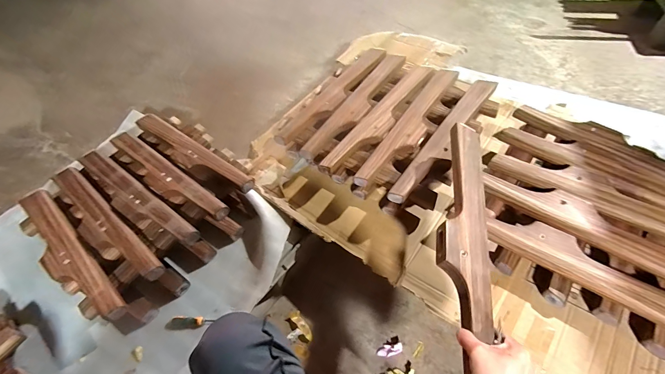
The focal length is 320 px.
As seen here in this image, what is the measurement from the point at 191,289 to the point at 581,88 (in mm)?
1789

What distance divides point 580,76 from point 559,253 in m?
1.28

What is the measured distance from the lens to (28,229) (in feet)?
3.08

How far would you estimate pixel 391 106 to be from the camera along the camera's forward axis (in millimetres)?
1024

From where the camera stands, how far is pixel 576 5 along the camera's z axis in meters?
1.83

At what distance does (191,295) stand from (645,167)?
4.095ft

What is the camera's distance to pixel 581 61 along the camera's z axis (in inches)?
63.39

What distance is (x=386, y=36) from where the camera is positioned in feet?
4.91

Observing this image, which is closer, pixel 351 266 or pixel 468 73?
pixel 351 266

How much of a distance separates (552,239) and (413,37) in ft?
3.75

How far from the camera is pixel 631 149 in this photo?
2.920 feet

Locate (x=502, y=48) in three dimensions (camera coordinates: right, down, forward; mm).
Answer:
(917, -749, 1711)

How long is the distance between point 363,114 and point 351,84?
16.8 centimetres

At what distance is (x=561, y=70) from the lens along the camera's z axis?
61.33 inches

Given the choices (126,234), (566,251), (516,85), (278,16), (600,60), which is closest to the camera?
(566,251)

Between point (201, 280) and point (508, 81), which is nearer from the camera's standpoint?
point (201, 280)

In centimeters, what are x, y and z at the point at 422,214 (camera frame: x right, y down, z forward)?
(25.4, 7.7, 89.4)

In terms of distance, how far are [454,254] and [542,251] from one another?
27.2 cm

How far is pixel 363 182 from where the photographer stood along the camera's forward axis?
859mm

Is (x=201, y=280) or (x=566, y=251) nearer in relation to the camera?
(x=566, y=251)

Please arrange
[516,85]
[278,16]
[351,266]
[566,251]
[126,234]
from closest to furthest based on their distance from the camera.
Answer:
[566,251] → [126,234] → [351,266] → [516,85] → [278,16]

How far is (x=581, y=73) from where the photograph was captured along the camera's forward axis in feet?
5.05

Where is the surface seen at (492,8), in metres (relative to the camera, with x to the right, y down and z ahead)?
(1.004, -1.119, 1.982)
